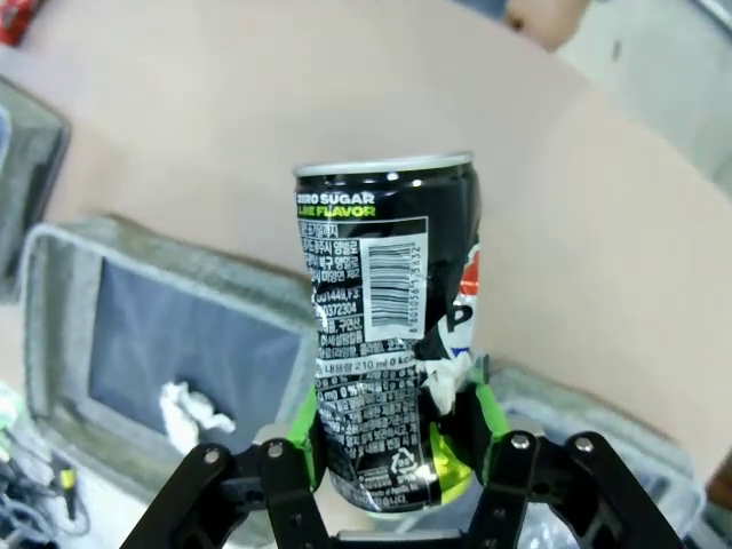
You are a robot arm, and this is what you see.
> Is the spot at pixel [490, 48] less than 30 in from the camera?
Yes.
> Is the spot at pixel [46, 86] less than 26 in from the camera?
Yes.
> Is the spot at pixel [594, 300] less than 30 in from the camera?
Yes.
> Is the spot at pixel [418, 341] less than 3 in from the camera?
No.
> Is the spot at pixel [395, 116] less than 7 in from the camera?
No.
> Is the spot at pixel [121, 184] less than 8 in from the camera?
No.
